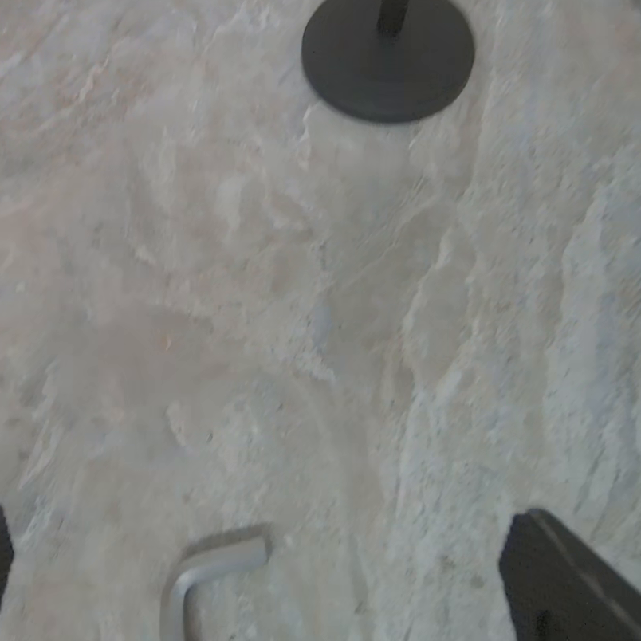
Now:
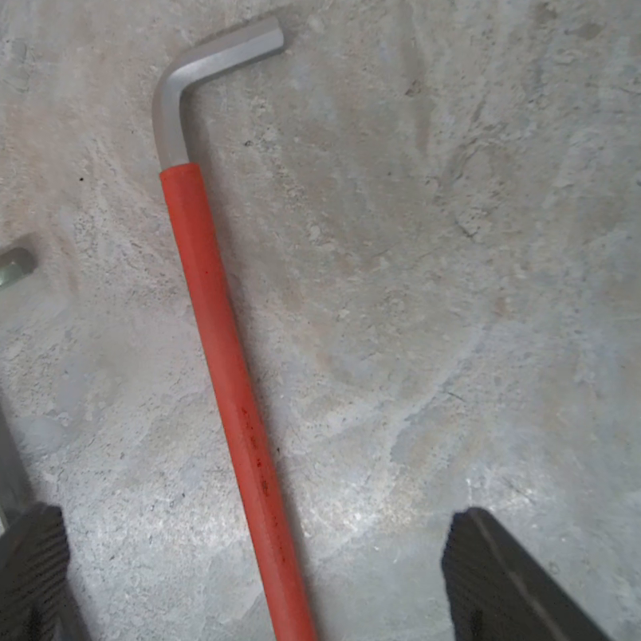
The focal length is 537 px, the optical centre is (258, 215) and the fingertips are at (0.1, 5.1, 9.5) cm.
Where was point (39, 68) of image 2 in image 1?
[69, 539]
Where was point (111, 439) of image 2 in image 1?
out of view
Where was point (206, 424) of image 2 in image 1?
out of view
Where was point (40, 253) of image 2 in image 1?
out of view
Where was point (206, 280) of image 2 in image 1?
out of view
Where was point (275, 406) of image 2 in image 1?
out of view
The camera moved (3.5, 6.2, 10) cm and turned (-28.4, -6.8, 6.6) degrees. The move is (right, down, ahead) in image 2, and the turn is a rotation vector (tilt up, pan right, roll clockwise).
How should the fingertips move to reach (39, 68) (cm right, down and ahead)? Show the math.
In image 1: (69, 539)
Lens distortion: small, but non-square pixels can throw off triangulation
Depth ≈ 20.2 cm
Right of the camera ≈ -8.2 cm
Down from the camera ≈ -5.1 cm
From the fingertips = (right, down, depth) - fingertips = (-8.2, -5.1, 20.2) - (0.1, 5.1, 9.5) = (-8.3, -10.2, 10.7) cm
Would the fingertips close on that exact spot? no
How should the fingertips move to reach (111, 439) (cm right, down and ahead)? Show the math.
In image 1: out of view, so can't triangulate
Depth ≈ 19.8 cm
Right of the camera ≈ -5.4 cm
Down from the camera ≈ 7.7 cm
From the fingertips = (right, down, depth) - fingertips = (-5.4, 7.7, 19.8) - (0.1, 5.1, 9.5) = (-5.5, 2.6, 10.3) cm
Would the fingertips close on that exact spot? no
